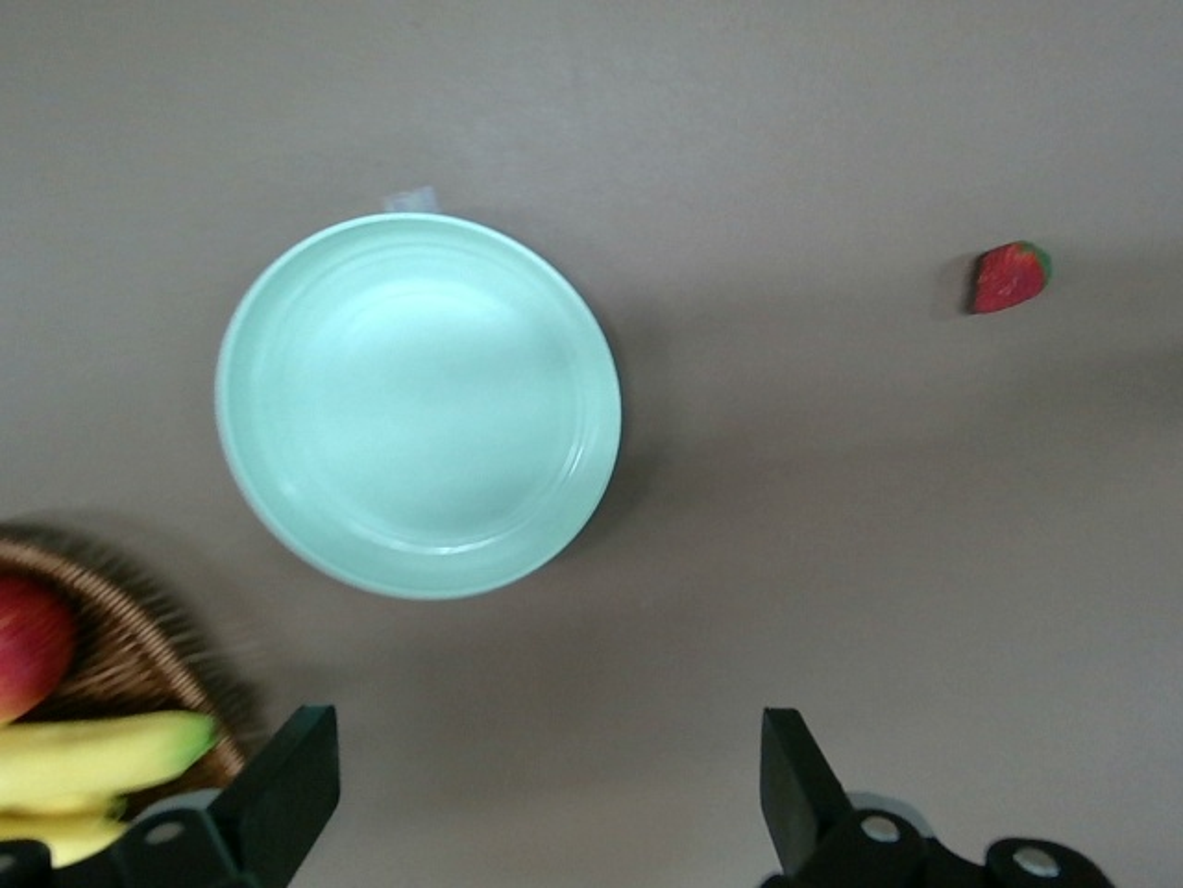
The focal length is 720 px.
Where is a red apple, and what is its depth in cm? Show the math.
Position in the image: (28, 641)
Endpoints: (38, 583), (38, 703)
Size in pixels = 703 - 583 = 120 px
Real size ~ 6.0 cm
Depth = focal length * real size / size in pixels = 720 * 6.0 / 120 = 36.0 cm
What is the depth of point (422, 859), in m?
0.47
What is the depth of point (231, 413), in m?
0.35
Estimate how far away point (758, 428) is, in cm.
39.0
